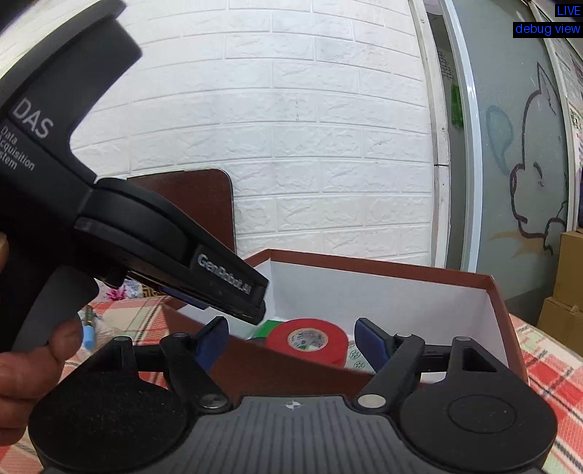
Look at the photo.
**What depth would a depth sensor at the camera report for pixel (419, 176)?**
Somewhere near 22.3 inches.

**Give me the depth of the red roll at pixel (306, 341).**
Maybe 8.7 inches.

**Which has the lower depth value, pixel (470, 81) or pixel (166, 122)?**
Looks like pixel (166, 122).

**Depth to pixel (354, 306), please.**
The camera is 12.3 inches from pixel (354, 306).

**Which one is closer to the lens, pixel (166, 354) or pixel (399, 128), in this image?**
Pixel (166, 354) is in front.

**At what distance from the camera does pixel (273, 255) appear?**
The camera is 13.7 inches from pixel (273, 255).

